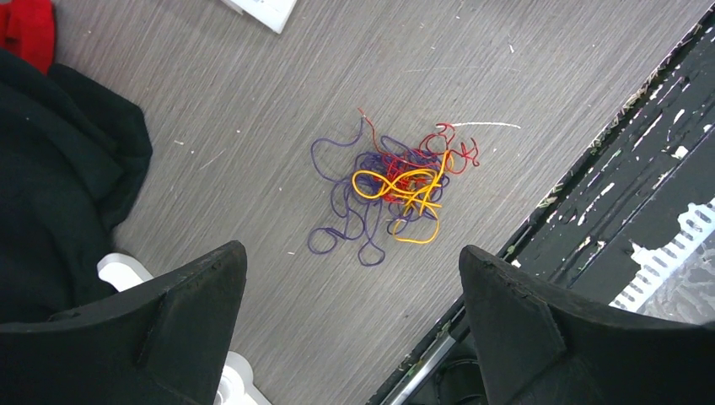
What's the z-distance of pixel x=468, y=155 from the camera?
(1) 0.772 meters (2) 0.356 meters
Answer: 2
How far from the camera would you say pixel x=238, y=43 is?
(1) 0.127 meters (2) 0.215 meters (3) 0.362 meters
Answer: 3
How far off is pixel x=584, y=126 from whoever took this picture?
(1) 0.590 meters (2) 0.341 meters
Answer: 2
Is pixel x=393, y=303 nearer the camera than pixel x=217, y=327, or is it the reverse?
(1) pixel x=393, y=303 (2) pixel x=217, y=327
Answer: 2
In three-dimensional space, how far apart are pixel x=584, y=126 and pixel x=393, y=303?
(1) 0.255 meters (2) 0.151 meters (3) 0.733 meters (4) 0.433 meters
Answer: 1
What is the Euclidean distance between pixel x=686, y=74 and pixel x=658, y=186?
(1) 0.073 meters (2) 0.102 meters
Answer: 2
